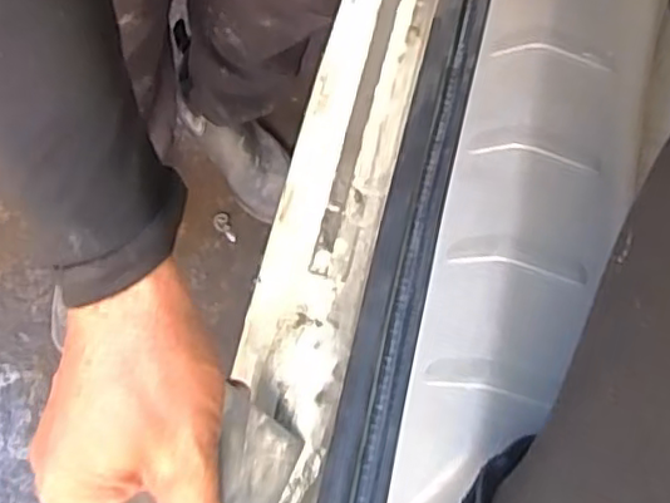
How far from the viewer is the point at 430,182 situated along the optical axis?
0.351m

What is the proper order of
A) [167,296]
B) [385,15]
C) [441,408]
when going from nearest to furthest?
[167,296]
[441,408]
[385,15]

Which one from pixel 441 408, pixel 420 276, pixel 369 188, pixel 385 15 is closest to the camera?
pixel 441 408

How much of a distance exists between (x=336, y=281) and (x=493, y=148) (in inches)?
3.98

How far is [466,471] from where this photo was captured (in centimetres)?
28.6

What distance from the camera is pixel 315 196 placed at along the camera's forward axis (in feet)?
1.328

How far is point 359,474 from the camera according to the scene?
30.1cm

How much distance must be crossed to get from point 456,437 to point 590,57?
192 mm

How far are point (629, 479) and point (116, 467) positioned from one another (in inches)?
6.63

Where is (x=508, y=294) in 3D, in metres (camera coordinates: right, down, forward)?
(0.070, 0.018, 0.312)

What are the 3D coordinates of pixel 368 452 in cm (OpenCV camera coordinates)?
(1.3, 8.1, 30.4)

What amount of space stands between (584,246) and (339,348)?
4.81 inches

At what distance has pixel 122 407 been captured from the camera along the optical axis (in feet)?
0.839

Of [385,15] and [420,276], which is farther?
[385,15]

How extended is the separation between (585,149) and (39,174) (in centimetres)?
23.5

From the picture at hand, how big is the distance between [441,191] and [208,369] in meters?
0.139

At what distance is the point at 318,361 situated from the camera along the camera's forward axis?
36.8cm

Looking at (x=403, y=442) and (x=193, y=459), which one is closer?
(x=193, y=459)

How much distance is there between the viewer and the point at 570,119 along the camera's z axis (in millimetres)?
350

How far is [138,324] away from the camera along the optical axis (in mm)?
261

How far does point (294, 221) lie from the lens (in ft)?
1.325

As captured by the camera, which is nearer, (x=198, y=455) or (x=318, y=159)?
(x=198, y=455)

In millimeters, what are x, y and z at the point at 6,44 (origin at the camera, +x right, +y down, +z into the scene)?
(-105, -66, 238)
